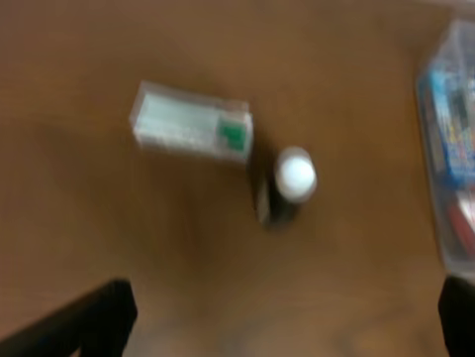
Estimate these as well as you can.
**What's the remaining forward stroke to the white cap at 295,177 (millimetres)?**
roughly 168 millimetres

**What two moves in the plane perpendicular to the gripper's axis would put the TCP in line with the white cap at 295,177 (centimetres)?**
right: 1.3 centimetres and down: 4.3 centimetres

